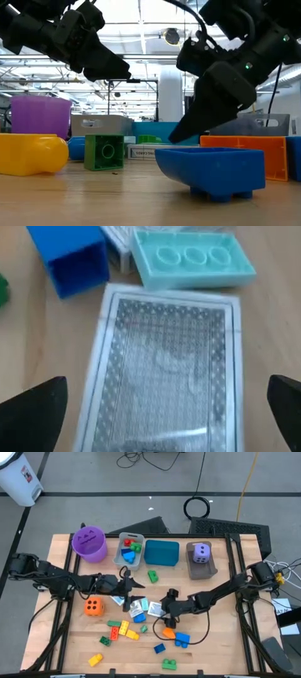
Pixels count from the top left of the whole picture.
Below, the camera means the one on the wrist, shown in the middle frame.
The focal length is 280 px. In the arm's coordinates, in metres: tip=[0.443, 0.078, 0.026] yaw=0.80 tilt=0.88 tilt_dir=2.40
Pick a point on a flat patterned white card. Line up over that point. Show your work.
Flat patterned white card: pixel (159, 389)
Spot straight below the gripper: (167, 391)
Offset right in the picture ~ -0.004 m
Offset up in the picture ~ 0.001 m
Picture right, in the arm's axes = (cos(yaw), sin(yaw)) = (cos(0.80), sin(0.80)) = (0.697, 0.717)
Picture up, in the arm's axes = (-sin(yaw), cos(yaw)) = (-0.717, 0.697)
Move = offset right * picture right + offset up * picture up = -0.004 * (0.697, 0.717) + 0.001 * (-0.717, 0.697) = (-0.004, -0.002) m
Target = tip + move = (0.443, 0.078) + (-0.004, -0.002) = (0.439, 0.076) m
Length of the move = sqrt((-0.004)**2 + (-0.002)**2) = 0.004 m
Lined up before the move (within 0.02 m)? 0.004 < 0.02, so yes
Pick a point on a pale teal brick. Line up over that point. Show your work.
Pale teal brick: pixel (194, 259)
Spot straight below the gripper: (167, 391)
Offset right in the picture ~ 0.019 m
Offset up in the picture ~ 0.074 m
Picture right, in the arm's axes = (cos(yaw), sin(yaw)) = (cos(0.80), sin(0.80)) = (0.697, 0.717)
Picture up, in the arm's axes = (-sin(yaw), cos(yaw)) = (-0.717, 0.697)
Move = offset right * picture right + offset up * picture up = 0.019 * (0.697, 0.717) + 0.074 * (-0.717, 0.697) = (-0.040, 0.065) m
Target = tip + move = (0.443, 0.078) + (-0.040, 0.065) = (0.403, 0.143) m
Length of the move = sqrt((-0.040)**2 + 0.065**2) = 0.076 m
Lined up before the move (within 0.02 m)? 0.076 >= 0.02, so no
